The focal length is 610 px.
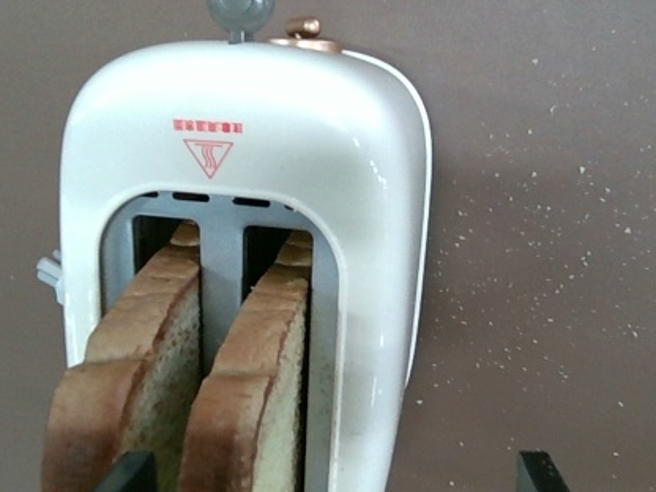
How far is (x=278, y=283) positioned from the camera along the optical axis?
0.220 m

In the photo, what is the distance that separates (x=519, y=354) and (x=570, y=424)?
0.059 m

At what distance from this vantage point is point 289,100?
0.657 ft

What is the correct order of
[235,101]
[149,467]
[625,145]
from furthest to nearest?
[625,145] → [235,101] → [149,467]

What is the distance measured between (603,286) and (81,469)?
300 millimetres

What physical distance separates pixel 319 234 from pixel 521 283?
0.642 feet

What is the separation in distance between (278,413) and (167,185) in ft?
0.282

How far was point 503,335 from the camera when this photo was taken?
376mm

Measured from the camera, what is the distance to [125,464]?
0.146 meters

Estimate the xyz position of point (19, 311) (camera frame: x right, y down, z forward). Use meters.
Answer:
(-0.211, 0.045, 0.436)

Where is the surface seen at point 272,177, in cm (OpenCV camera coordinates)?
(-1.8, -2.3, 20.7)

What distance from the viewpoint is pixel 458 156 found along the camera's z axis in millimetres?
353

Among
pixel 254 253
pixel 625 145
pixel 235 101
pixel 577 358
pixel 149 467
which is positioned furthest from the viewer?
pixel 577 358

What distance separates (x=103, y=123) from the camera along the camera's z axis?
0.698 feet

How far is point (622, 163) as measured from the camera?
335 mm

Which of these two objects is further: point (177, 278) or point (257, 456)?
point (177, 278)

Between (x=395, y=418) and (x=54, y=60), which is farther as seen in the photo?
(x=54, y=60)

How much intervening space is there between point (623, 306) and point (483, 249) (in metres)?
0.092

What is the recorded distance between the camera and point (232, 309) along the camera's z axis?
0.228 m

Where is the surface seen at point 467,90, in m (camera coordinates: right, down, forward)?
(0.080, -0.089, 0.341)

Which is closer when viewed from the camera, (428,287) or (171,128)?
(171,128)

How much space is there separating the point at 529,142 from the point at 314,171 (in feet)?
0.613

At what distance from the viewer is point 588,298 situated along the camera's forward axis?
35.9 centimetres
